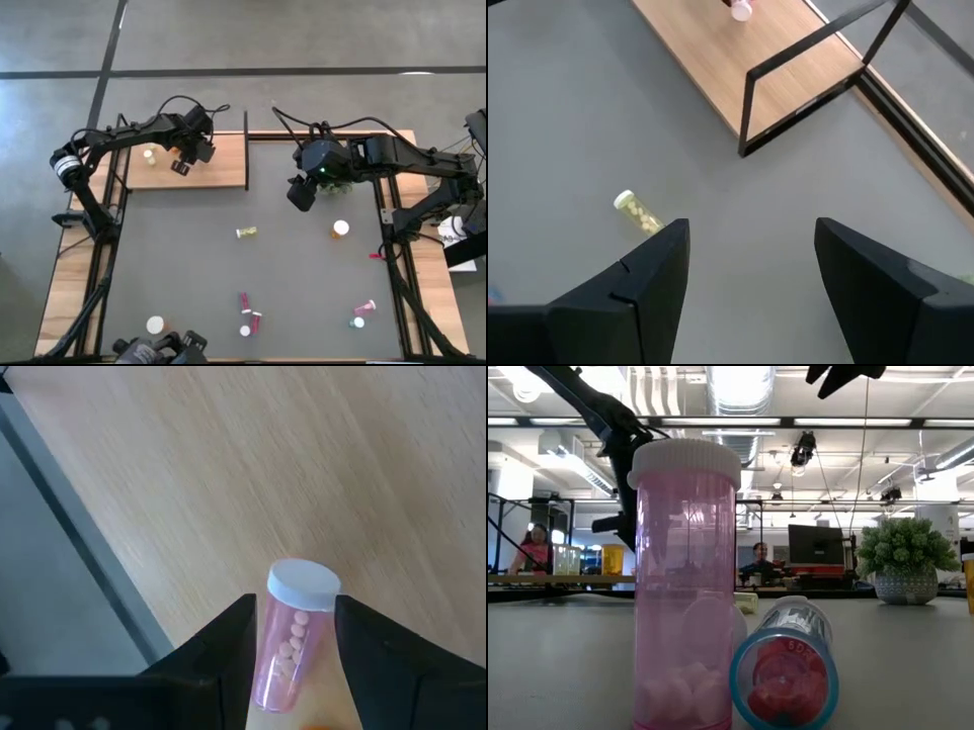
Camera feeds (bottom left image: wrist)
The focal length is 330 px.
Out of point (111,512) and point (477,636), which is closer in?
Answer: point (477,636)
Can you estimate how far the light-wood shelf at (426,488) is from point (111,512)? Report lengths in m. Digits only.
Answer: 0.14
What's the depth to the light-wood shelf at (426,488)? Report lengths in m. Digits only.
Answer: 0.11
Find the depth of point (130,524). Report lengths in m. Digits only.
Answer: 0.16
